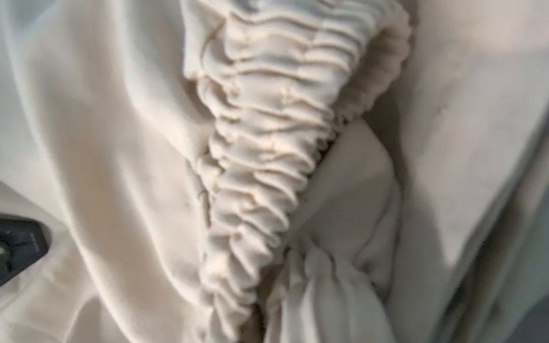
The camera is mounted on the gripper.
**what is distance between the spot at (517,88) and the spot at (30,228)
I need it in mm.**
About 183 mm.

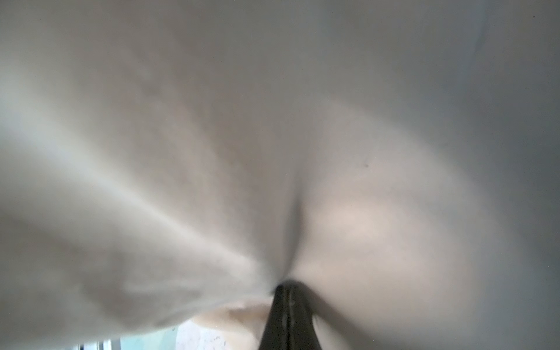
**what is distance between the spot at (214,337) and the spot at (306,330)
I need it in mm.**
About 89 mm.

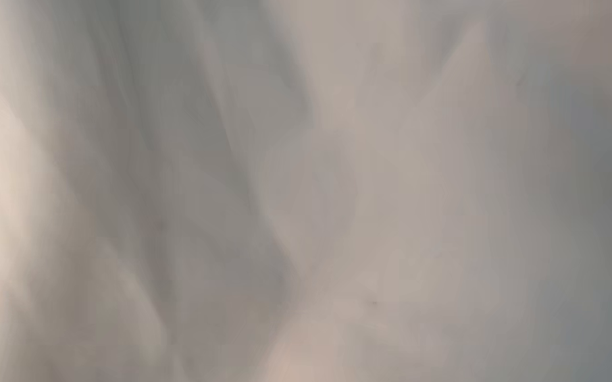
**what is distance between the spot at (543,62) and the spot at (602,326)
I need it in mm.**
About 96 mm.

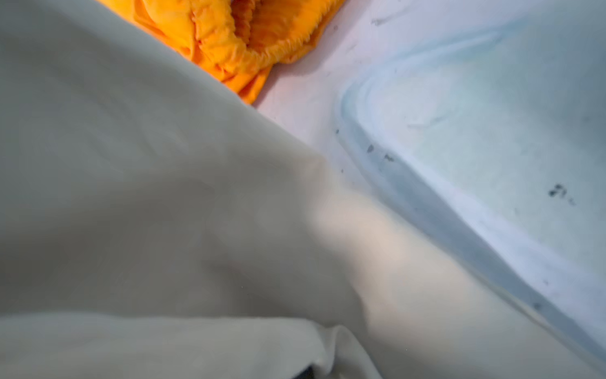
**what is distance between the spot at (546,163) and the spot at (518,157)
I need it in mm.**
About 7 mm.

